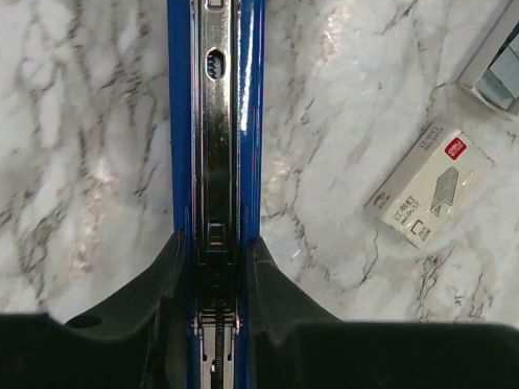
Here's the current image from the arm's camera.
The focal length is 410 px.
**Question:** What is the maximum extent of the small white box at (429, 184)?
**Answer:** 0.052 m

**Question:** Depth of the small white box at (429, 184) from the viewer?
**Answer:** 0.189 m

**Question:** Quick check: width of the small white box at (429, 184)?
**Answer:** 0.035 m

